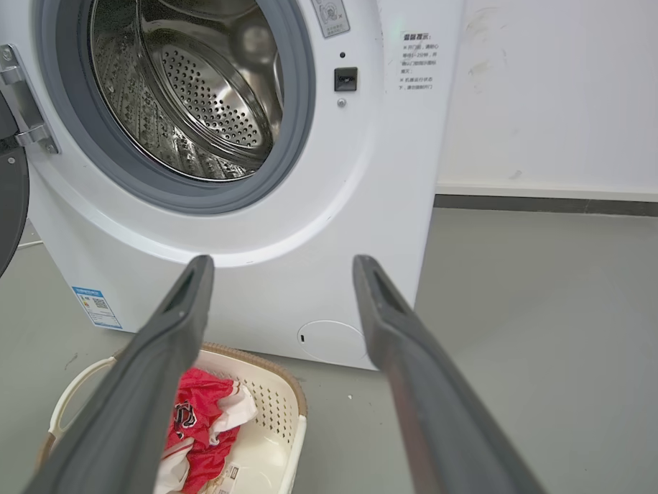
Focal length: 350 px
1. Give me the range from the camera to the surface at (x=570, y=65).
0.828 m.
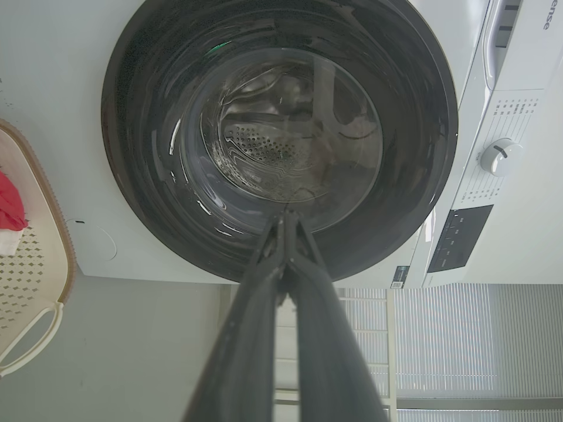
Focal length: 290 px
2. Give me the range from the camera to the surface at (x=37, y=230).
0.442 m.
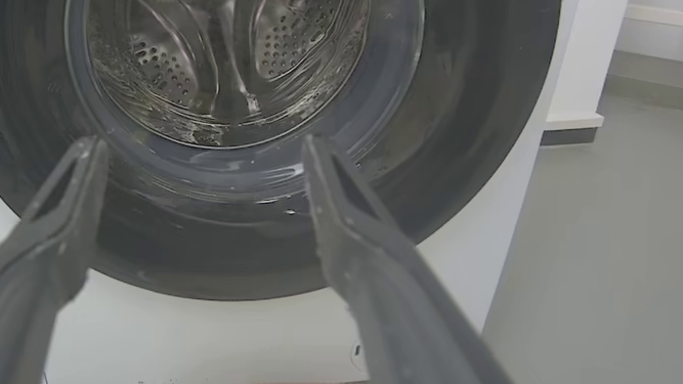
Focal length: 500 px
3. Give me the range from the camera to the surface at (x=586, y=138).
1.395 m.
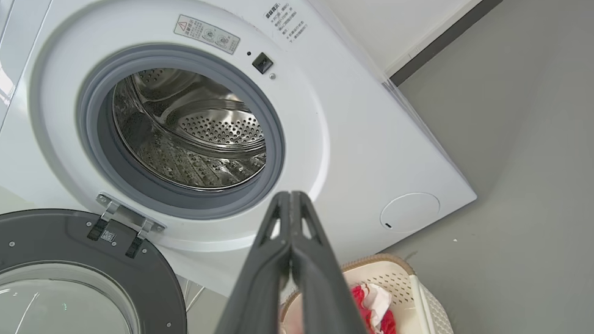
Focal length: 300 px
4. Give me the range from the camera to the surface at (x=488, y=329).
0.463 m.
